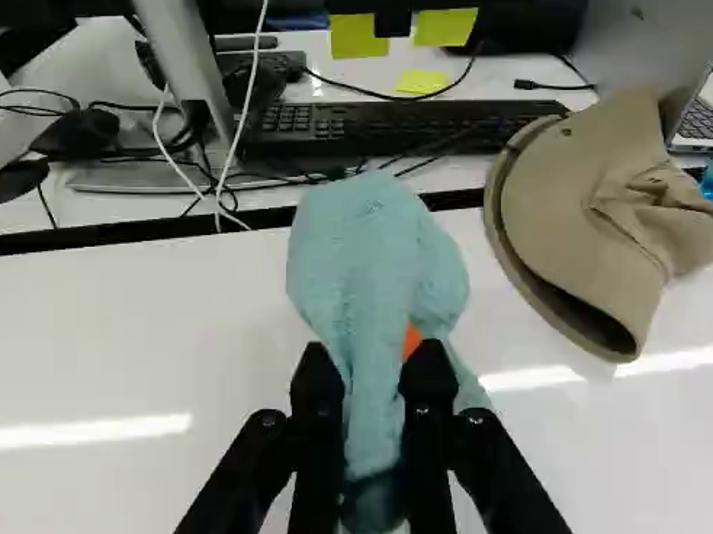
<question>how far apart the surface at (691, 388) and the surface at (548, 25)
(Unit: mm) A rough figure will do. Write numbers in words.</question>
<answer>Six hundred thirty-eight millimetres.</answer>
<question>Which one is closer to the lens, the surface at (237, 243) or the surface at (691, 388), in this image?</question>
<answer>The surface at (691, 388).</answer>
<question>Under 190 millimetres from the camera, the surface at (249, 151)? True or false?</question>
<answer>False.</answer>
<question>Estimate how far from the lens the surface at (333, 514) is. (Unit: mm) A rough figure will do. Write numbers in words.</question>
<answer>Ninety-four millimetres.</answer>
